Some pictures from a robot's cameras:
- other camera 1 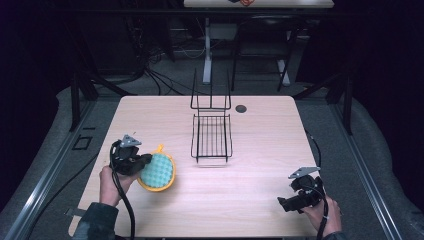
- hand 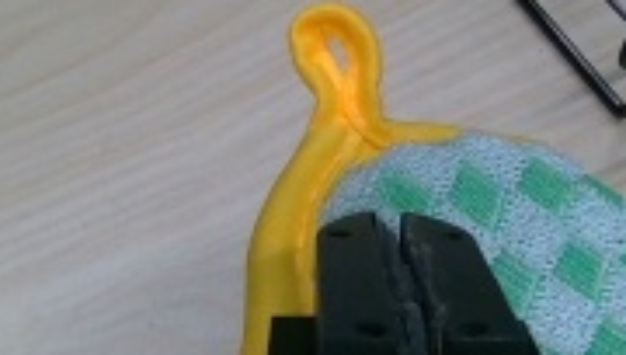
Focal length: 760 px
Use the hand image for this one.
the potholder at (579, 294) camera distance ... 13.4 cm
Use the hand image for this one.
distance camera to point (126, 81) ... 26.5 cm
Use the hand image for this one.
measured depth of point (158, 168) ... 24.8 cm
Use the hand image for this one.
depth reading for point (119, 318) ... 22.3 cm
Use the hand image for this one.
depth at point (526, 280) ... 13.5 cm
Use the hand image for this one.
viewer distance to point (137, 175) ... 24.7 cm
